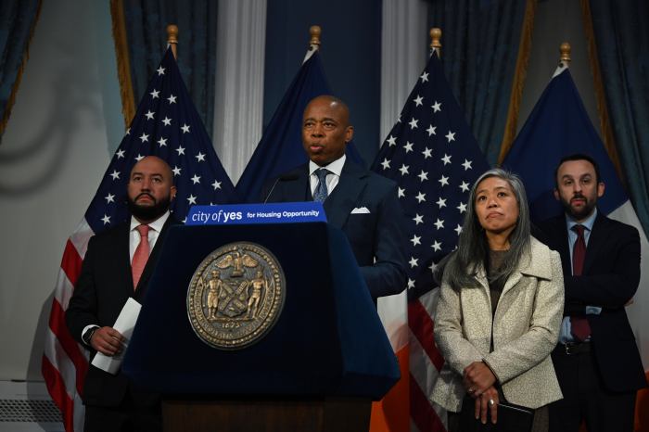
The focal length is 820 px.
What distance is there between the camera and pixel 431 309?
13.6ft

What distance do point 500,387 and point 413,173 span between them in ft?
6.65

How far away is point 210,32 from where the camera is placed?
16.1 feet

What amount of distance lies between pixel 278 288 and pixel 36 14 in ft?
11.1

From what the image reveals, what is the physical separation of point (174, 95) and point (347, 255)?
2.89 metres

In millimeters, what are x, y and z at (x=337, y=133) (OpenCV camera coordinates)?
(46, -299, 2986)

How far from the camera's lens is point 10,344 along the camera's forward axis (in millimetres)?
4543

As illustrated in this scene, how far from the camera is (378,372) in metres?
1.83

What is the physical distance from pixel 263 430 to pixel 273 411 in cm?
4

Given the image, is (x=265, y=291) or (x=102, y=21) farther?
(x=102, y=21)

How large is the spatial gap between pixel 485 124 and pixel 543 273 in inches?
92.1

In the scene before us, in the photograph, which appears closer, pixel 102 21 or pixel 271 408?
pixel 271 408

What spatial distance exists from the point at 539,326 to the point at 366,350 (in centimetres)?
105

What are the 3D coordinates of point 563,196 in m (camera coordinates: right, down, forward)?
(1.12, -0.09, 3.84)

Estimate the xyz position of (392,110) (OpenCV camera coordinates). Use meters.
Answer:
(0.43, -0.67, 5.18)

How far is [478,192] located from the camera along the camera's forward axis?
2943 mm

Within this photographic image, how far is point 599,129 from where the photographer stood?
485 centimetres

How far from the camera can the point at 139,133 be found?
440 cm

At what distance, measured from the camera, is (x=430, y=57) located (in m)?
4.73

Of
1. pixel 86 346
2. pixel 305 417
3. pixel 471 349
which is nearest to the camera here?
pixel 305 417

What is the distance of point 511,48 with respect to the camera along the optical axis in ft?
16.3

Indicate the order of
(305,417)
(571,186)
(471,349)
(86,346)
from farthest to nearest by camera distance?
(571,186) → (86,346) → (471,349) → (305,417)
